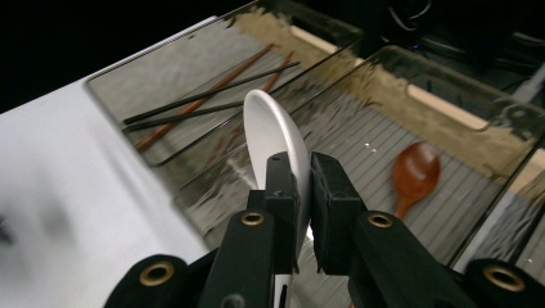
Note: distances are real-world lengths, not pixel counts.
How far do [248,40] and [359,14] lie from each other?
1050mm

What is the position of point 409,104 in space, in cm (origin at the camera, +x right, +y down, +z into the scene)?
(15.1, -5.4, 30.6)

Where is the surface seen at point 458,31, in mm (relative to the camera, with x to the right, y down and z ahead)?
(938, -620, 1399)

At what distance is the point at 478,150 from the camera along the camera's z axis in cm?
27.1

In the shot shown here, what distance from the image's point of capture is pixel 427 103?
11.53 inches

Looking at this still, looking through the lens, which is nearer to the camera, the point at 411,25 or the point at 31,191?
the point at 31,191

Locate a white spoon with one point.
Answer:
(273, 137)

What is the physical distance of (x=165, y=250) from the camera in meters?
0.248

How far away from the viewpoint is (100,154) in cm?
32.2

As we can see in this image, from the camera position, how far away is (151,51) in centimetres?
31.4

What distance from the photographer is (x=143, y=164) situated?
30.8 cm

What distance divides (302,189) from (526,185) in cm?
27.1

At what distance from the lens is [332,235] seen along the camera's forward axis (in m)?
0.073

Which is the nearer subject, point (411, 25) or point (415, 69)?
point (415, 69)

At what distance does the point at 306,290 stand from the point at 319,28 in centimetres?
29.6

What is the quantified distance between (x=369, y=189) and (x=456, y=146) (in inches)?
4.11

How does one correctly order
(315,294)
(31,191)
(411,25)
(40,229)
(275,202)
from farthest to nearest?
(411,25) > (31,191) > (40,229) > (315,294) > (275,202)

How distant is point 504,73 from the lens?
1.339m
